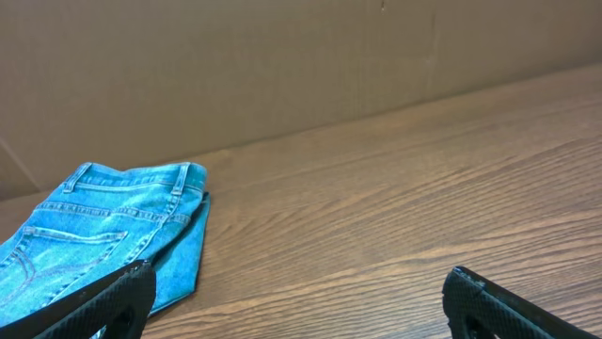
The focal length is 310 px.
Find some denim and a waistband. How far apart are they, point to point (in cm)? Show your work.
Denim: pixel (118, 217), depth ≈ 37.4 cm
Waistband: pixel (184, 174), depth ≈ 40.7 cm
Difference in the image plane ≈ 8.7 cm
Depth difference = 40.7 - 37.4 = 3.3 cm
Total distance = sqrt(difference in the image plane^2 + depth difference^2) = sqrt(8.7^2 + 3.3^2) = 9.3 cm
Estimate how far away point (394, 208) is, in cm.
37.2
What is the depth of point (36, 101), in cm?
51.6
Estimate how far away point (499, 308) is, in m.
0.07
